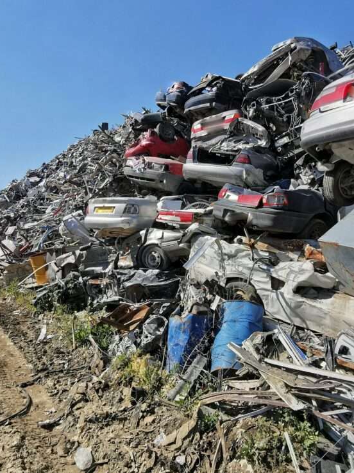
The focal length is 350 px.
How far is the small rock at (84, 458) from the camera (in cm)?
289.3
